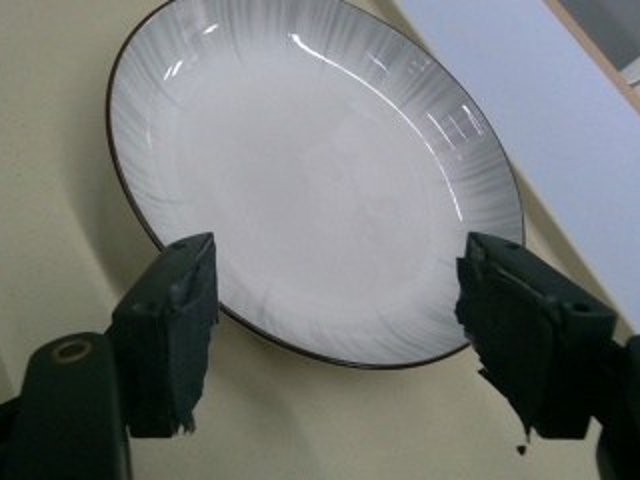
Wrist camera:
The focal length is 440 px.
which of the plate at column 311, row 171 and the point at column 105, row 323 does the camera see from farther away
It's the plate at column 311, row 171.
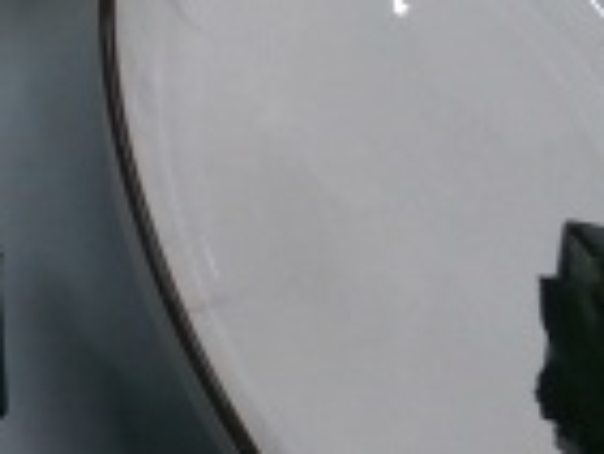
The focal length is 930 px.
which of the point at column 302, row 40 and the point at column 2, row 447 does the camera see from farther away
It's the point at column 302, row 40.
